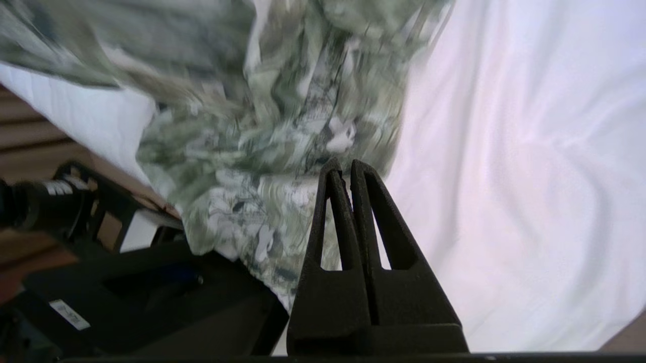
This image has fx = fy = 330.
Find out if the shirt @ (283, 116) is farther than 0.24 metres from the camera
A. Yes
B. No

A

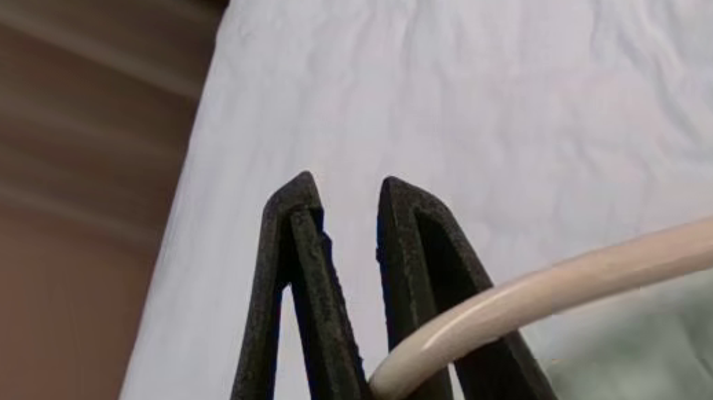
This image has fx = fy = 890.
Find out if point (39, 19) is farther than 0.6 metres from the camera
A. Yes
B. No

A

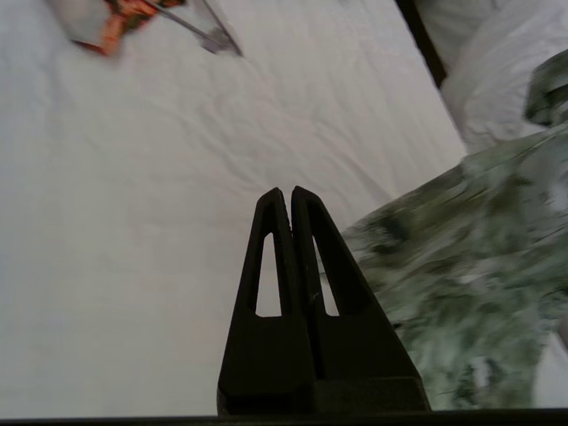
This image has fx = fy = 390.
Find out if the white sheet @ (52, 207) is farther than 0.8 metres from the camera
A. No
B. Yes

A

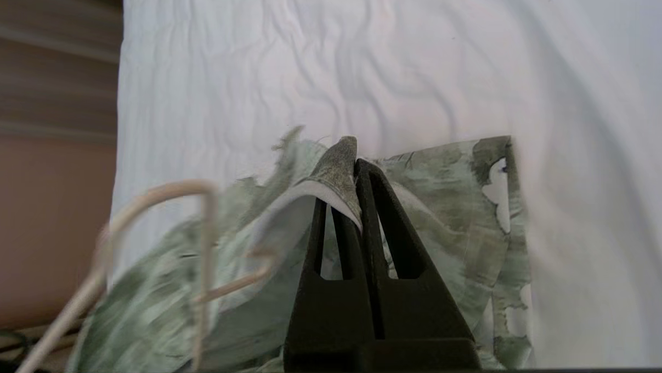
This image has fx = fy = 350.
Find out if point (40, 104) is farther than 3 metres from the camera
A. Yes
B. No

B

